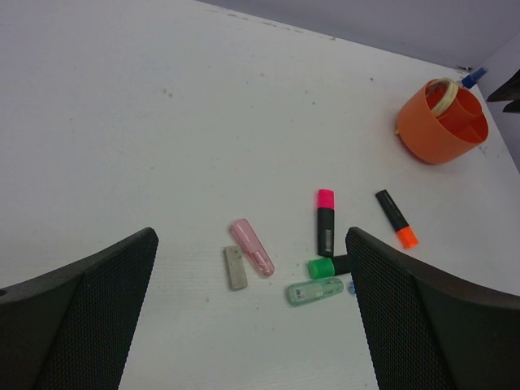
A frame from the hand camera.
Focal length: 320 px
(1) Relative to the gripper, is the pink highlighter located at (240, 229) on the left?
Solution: Yes
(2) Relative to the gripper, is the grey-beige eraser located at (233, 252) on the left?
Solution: Yes
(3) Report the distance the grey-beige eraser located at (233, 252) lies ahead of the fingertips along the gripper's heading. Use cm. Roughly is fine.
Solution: Looks like 14 centimeters.
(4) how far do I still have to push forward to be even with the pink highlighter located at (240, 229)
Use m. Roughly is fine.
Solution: 0.17 meters or so.
